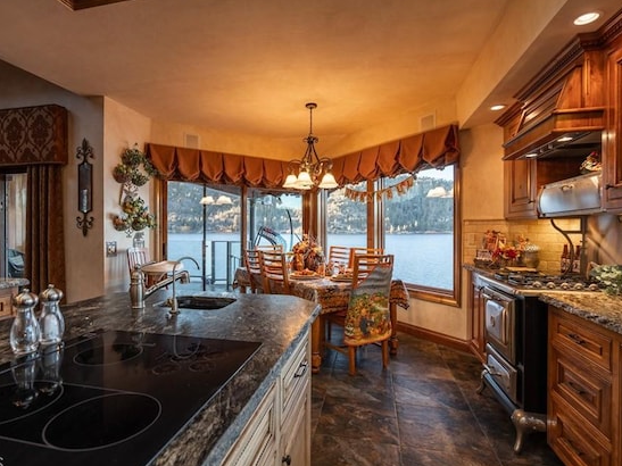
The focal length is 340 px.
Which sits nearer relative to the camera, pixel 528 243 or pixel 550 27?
pixel 550 27

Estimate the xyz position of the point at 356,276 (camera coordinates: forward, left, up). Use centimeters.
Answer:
(294, -38, -37)

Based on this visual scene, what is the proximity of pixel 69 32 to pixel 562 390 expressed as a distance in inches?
148

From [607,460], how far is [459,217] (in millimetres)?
2488

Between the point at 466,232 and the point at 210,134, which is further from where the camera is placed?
the point at 210,134

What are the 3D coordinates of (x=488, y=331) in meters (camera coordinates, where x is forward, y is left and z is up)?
(2.51, -1.25, -0.70)

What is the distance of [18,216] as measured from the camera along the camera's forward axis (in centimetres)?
370

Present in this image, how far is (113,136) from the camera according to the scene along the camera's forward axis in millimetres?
3566

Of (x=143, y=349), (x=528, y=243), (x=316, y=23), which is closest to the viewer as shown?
(x=143, y=349)

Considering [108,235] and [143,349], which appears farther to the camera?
[108,235]

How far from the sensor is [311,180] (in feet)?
11.6

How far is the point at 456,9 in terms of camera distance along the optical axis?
2.19m

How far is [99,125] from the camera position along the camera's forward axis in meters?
3.43

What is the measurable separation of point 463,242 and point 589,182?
5.41 ft

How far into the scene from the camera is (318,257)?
12.1 ft

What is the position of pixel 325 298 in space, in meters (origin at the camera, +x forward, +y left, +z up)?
(3.02, -0.12, -0.58)

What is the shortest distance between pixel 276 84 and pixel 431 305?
9.44ft

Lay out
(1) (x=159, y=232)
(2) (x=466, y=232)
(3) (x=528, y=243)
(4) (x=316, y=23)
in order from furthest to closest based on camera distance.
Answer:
(1) (x=159, y=232) > (2) (x=466, y=232) > (3) (x=528, y=243) > (4) (x=316, y=23)

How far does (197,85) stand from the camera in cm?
323

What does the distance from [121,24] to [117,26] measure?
4 cm

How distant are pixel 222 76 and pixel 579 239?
318 centimetres

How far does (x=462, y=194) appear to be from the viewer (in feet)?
12.1

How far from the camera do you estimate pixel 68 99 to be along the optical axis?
11.4ft
